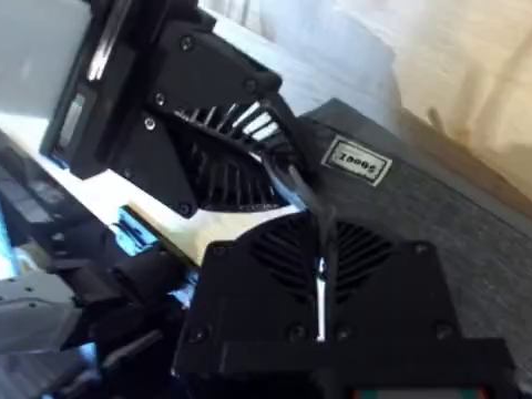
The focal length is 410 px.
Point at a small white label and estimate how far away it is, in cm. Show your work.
Pixel: (350, 159)
Opposite edges: (329, 149), (386, 173)
Size in pixels = √((386 - 329)² + (173 - 149)²) = 62 px
Real size ≈ 3.5 cm
Depth = focal length · real size / size in pixels = 410 · 3.5 / 62 = 23.1 cm
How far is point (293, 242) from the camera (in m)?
0.155
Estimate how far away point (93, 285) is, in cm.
42.0
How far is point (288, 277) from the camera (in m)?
0.139
